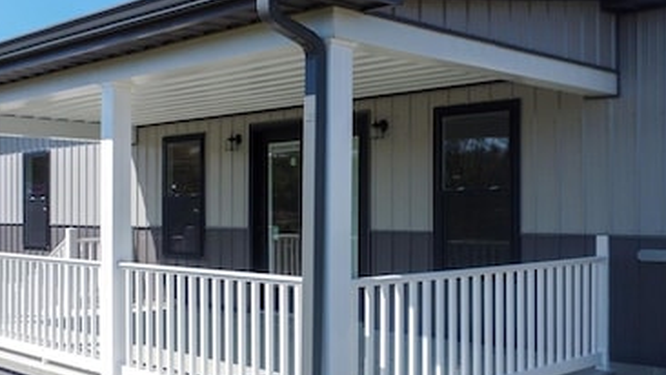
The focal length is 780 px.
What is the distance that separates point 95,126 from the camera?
840 cm

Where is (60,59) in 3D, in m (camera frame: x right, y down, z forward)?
(-1.77, -0.83, 5.11)

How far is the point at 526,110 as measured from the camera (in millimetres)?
5793

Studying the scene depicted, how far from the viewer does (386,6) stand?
367cm

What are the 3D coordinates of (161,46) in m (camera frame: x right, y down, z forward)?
(-1.01, -0.82, 4.62)

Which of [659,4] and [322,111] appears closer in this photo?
[322,111]

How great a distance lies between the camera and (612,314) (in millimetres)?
5381

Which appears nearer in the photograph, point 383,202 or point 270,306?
point 270,306

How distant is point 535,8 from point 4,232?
9132mm

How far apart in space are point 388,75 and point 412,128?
1004 mm

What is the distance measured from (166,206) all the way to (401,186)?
11.1 feet

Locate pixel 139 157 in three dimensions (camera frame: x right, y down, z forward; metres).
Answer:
(-2.28, -0.35, 9.20)

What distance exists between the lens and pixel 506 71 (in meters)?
4.58

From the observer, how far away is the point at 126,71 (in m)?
4.89

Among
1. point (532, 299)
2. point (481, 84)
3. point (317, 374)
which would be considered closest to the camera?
point (317, 374)

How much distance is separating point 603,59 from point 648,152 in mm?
693

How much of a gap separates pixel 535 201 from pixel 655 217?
856 millimetres

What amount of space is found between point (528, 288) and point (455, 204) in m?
1.47

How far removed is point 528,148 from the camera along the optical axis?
5785mm

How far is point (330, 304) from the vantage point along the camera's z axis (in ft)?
11.8

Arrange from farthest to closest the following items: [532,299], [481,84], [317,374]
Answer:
[481,84] → [532,299] → [317,374]

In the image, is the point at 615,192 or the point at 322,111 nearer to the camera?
the point at 322,111

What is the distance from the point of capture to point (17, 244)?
11.2 metres
